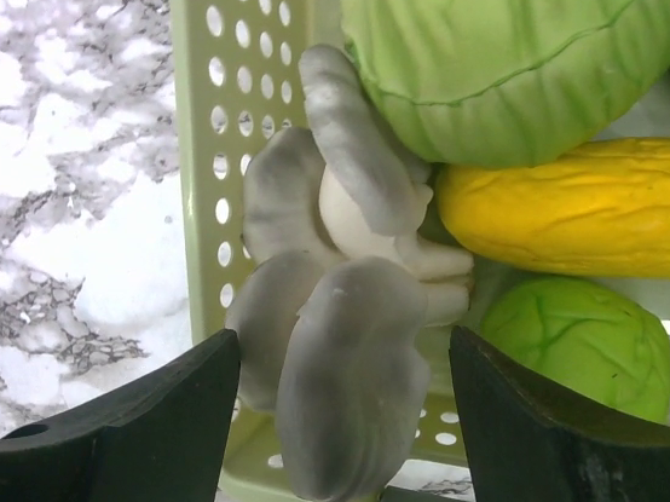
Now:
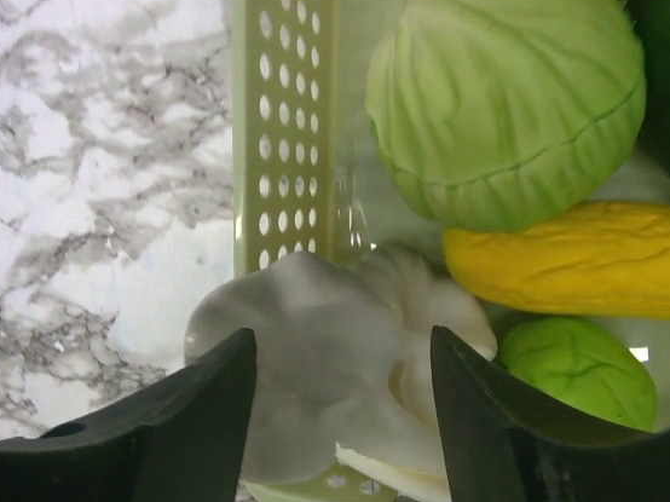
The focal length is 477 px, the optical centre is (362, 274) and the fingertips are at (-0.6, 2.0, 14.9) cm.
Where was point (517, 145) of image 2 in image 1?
[537, 36]
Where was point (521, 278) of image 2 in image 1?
[528, 230]
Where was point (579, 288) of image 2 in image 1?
[599, 242]
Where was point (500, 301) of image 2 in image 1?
[500, 259]
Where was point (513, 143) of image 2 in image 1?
[532, 33]
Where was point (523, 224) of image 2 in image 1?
[548, 148]
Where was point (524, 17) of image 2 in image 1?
out of view
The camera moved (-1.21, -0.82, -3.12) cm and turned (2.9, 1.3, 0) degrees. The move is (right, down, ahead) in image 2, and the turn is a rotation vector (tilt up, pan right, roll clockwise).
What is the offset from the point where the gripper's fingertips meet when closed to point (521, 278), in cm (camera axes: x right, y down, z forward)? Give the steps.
Same point in image 1: (528, 230)
Lens distortion: small
Without the rotation = (528, 230) rotated by (-2.9, -1.3, 0) degrees = (515, 254)
Shift in y = 254 - 278 = -24 px
Pixels from centre = 254 - 274 = -20 px
Depth = (focal length * move down - pixels from centre * move ahead) / shift = (477 * (-0.82) - (-20) * (-3.12)) / (-24) = (-391.14 - 62.4) / (-24) = -453.54 / (-24) = 18.9 cm
Right of the camera = (x - centre x) * depth / focal length = (521 - 362) * 18.9 / 477 = 6.3 cm
Down from the camera = (y - centre y) * depth / focal length = (278 - 274) * 18.9 / 477 = 0.2 cm
From the fingertips = (right, down, depth) - fingertips = (6.3, 0.2, 18.9) - (-0.6, 2.0, 14.9) = (6.9, -1.8, 4.0) cm
Between the fingers? no
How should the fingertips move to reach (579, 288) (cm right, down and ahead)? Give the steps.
Same point in image 1: (599, 242)
Lens distortion: small
Without the rotation = (599, 242) rotated by (-2.9, -1.3, 0) degrees = (585, 266)
Shift in y = 266 - 288 = -22 px
Pixels from centre = 266 - 274 = -8 px
Depth = (focal length * move down - pixels from centre * move ahead) / shift = (477 * (-0.82) - (-8) * (-3.12)) / (-22) = (-391.14 - 24.96) / (-22) = -416.1 / (-22) = 18.9 cm
Right of the camera = (x - centre x) * depth / focal length = (579 - 362) * 18.9 / 477 = 8.6 cm
Down from the camera = (y - centre y) * depth / focal length = (288 - 274) * 18.9 / 477 = 0.6 cm
From the fingertips = (right, down, depth) - fingertips = (8.6, 0.6, 18.9) - (-0.6, 2.0, 14.9) = (9.2, -1.4, 4.0) cm
Between the fingers? no
